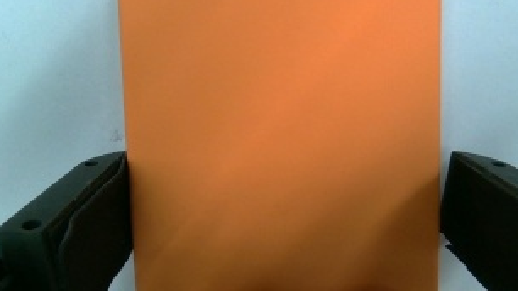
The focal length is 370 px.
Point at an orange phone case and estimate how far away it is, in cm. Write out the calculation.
Location: (280, 137)
Endpoints: (131, 170), (439, 170)
Size in the image = 439 - 131 = 308 px
Actual size: about 6.9 cm
Distance from the camera = focal length * actual size / size in the image = 370 * 6.9 / 308 = 8.3 cm
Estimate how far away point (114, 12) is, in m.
0.095
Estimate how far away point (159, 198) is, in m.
0.082
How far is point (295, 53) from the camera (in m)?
0.079
